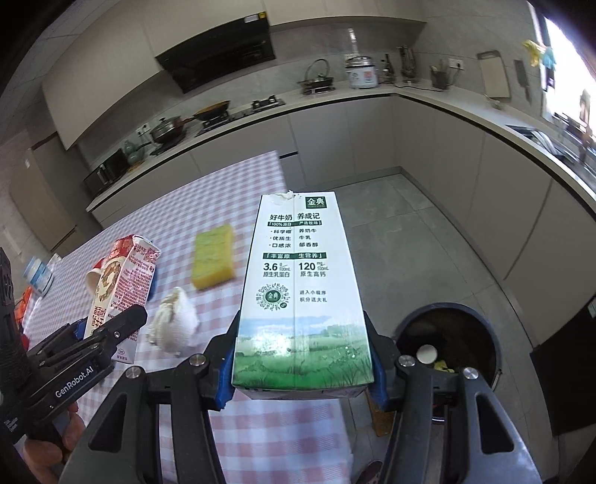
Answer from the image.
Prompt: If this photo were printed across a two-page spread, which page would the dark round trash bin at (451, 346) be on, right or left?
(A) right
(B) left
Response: (A)

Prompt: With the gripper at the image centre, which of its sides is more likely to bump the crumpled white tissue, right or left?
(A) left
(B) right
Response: (A)

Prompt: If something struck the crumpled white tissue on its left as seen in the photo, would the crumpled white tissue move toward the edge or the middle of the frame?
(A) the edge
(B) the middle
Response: (B)

